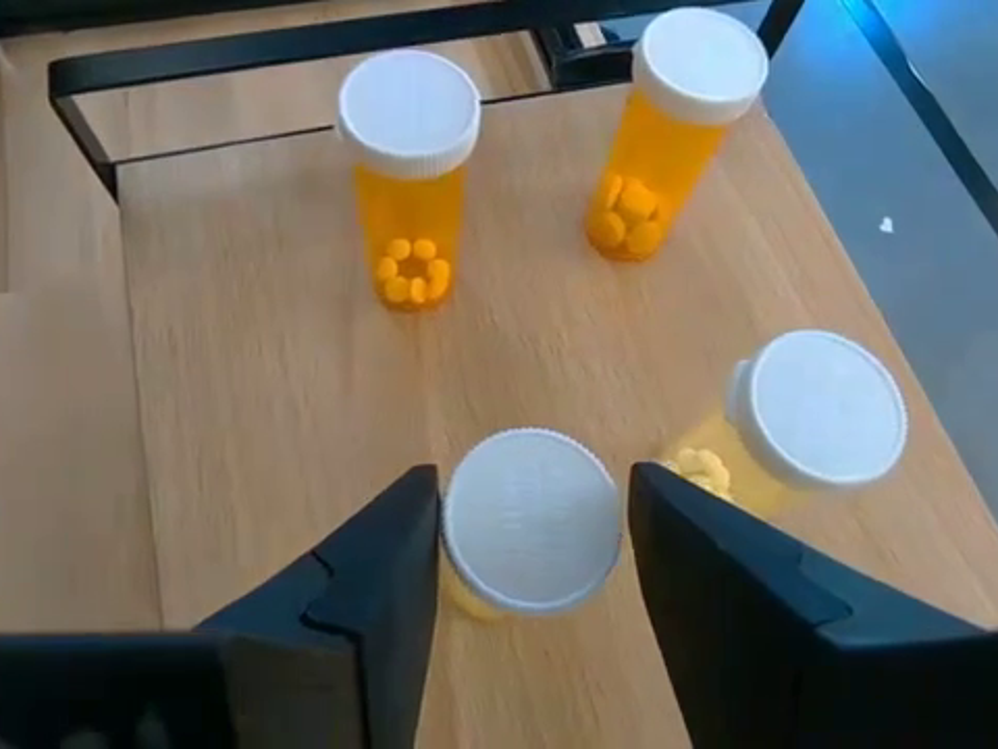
If a scanner swept across the photo starting from its right edge, which would it reach first, the orange bottle seen at <410, 100> or the ribbed white cap seen at <701, 55>? the ribbed white cap
From the camera's viewpoint, should the ribbed white cap seen at <701, 55> be moved left or right to close the sideways gap to the orange bottle seen at <410, 100>? left
